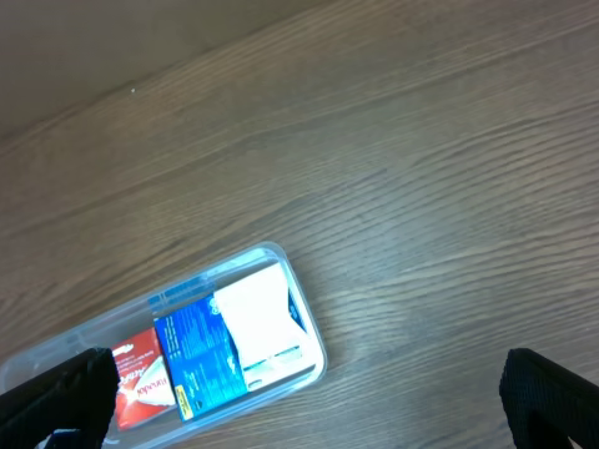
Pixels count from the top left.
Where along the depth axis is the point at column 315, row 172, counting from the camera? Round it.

49 centimetres

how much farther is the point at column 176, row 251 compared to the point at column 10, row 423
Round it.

44 centimetres

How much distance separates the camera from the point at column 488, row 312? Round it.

41 centimetres

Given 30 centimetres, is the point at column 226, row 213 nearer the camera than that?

Nope

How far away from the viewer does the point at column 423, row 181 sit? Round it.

46 centimetres

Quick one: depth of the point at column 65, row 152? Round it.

58 centimetres

